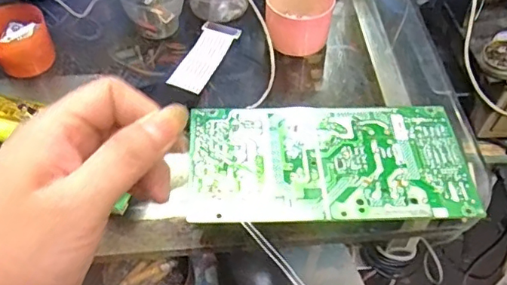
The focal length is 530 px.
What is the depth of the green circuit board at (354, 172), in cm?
41.9
